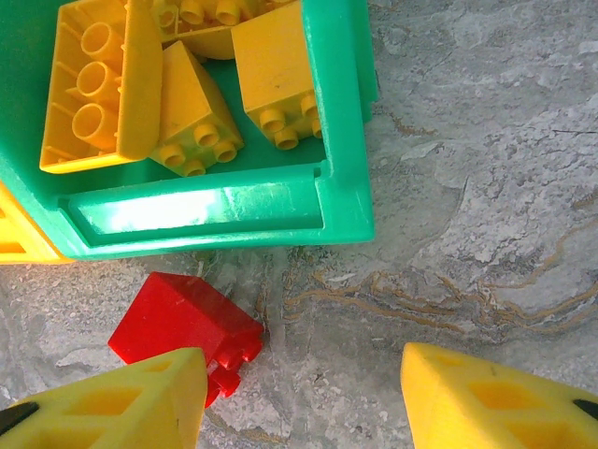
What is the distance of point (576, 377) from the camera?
11.4cm

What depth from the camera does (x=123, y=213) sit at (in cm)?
12.6

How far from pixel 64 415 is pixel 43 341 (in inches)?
5.96

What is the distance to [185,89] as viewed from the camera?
0.14 m

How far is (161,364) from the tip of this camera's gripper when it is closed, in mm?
35

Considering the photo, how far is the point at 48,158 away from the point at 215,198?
0.188ft

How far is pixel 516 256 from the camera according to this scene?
0.13 m

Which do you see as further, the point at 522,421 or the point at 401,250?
the point at 401,250

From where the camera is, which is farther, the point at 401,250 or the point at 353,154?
the point at 401,250

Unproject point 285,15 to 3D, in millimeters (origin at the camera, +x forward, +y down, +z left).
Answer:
(133, -77, 5)

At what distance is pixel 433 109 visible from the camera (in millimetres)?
145

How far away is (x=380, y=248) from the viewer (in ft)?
0.46

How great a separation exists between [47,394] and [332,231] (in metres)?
0.08

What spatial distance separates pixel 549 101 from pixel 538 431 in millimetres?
121

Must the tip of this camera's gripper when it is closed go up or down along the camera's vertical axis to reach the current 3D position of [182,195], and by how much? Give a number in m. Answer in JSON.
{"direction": "up", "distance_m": 0.045}

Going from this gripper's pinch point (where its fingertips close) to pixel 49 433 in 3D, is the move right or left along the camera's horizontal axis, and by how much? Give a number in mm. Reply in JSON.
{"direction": "left", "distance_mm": 41}

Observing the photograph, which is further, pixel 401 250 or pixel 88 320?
pixel 88 320

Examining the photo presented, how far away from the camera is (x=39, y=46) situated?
12.7cm

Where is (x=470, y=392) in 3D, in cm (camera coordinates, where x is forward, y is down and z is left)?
(6.6, 3.1, -3.1)

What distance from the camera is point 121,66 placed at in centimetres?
12.5

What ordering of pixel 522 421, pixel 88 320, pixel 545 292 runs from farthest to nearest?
pixel 88 320 > pixel 545 292 > pixel 522 421

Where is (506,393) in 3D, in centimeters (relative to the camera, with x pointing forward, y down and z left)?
(7.1, 3.3, -4.1)

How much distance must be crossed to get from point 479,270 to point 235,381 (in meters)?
0.10

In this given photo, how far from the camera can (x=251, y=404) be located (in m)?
0.14

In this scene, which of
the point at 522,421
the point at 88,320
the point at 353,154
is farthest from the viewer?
the point at 88,320

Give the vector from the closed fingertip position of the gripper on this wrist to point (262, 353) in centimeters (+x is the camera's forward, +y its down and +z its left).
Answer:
(5.3, 1.6, 1.6)
